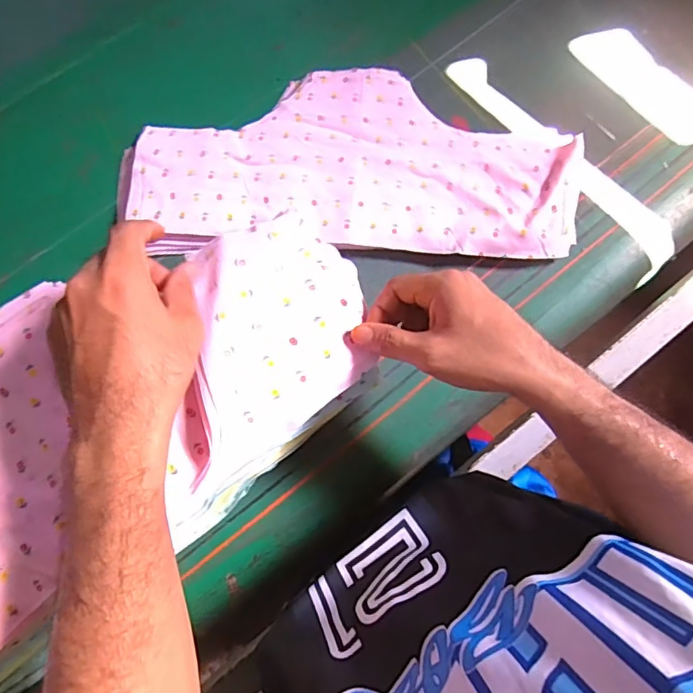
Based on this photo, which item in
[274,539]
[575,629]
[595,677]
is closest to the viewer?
[595,677]

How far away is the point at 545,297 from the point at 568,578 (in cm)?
35.1

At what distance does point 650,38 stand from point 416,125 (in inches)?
12.81

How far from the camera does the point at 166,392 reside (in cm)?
30.3

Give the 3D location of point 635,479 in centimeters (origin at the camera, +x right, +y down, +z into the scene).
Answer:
(18.8, 8.7, 34.8)

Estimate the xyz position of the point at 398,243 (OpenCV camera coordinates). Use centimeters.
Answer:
(5.4, -10.8, 54.7)

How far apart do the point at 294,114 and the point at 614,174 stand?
36.5cm

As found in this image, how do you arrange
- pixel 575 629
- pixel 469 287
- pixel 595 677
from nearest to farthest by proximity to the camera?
1. pixel 595 677
2. pixel 575 629
3. pixel 469 287

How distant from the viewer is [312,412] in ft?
1.313

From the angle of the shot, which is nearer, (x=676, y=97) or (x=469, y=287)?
(x=469, y=287)

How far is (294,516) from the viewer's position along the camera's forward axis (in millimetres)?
518

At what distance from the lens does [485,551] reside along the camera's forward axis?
0.343 metres

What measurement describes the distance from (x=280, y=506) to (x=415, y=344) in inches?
9.67

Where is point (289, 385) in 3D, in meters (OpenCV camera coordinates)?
(-0.042, 0.028, 0.387)

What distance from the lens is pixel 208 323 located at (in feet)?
1.241

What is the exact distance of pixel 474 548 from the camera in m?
0.351

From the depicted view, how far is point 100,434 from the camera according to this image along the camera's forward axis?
0.965 feet

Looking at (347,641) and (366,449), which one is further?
(366,449)

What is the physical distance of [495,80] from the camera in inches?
24.43

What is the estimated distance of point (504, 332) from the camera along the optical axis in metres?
0.353

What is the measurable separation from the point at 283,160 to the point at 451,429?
1.103ft

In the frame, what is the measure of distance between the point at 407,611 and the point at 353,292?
0.224 metres

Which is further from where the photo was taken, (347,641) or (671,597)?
(347,641)
